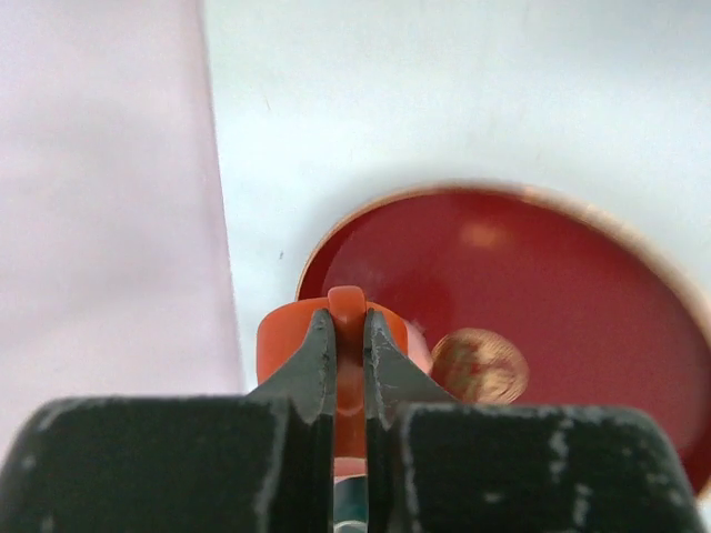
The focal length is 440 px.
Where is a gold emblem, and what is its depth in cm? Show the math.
Pixel: (480, 365)
Endpoints: (434, 363), (527, 368)
Span in the image = √((527 - 434)² + (368 - 363)²) = 93 px
Real span ≈ 7.0 cm
Depth = focal length × real span / span in the image = 440 × 7.0 / 93 = 33.1 cm
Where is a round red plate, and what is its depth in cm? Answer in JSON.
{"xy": [524, 267], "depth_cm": 27.8}
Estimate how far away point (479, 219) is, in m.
0.278
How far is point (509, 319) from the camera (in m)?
0.299
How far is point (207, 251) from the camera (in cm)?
40.6
